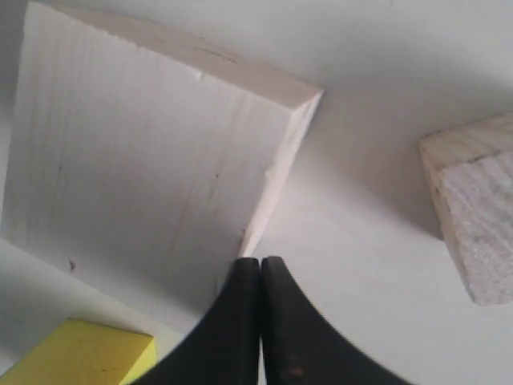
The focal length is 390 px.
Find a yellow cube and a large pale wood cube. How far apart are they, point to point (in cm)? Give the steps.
Yellow cube: at (81, 353), depth ≈ 22.6 cm
Large pale wood cube: at (153, 153), depth ≈ 11.3 cm
Difference across the image ≈ 12.7 cm
Depth difference = 22.6 - 11.3 = 11.3 cm
Total distance = sqrt(difference across the image^2 + depth difference^2) = sqrt(12.7^2 + 11.3^2) = 17.0 cm
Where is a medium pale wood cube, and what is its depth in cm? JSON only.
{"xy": [474, 217], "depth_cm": 12.2}
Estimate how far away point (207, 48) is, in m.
0.162
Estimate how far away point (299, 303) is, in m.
0.089
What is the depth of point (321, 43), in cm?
16.8
